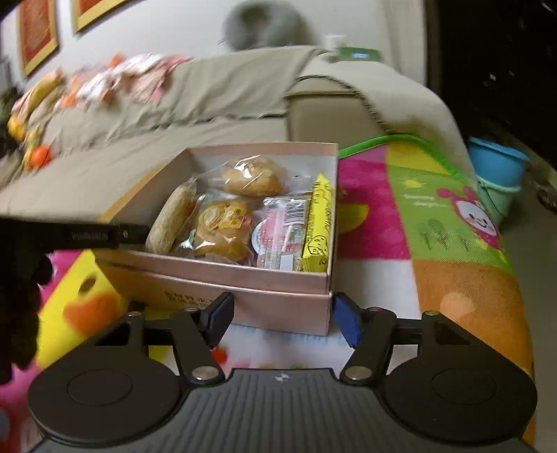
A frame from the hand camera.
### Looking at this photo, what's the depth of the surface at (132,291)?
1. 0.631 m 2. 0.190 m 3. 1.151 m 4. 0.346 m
2

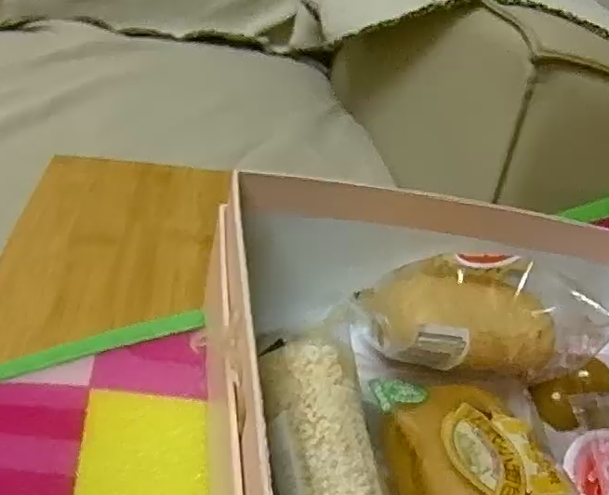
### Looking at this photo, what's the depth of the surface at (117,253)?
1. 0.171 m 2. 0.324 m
2

